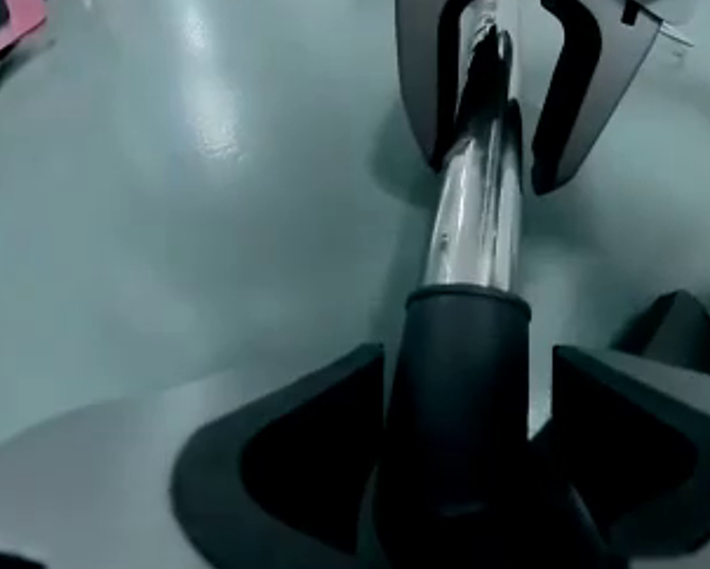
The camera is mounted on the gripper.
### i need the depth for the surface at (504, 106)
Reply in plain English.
About 5.1 in from the camera.

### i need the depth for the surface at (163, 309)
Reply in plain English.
About 7.0 in from the camera.

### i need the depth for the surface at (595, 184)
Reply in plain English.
About 7.1 in from the camera.

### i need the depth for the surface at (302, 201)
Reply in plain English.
About 7.8 in from the camera.

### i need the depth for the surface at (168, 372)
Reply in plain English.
About 6.5 in from the camera.

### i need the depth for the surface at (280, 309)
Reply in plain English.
About 6.8 in from the camera.

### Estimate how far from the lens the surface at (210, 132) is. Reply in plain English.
That's 9.0 in.

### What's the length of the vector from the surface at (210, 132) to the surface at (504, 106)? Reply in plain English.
approx 7.5 in

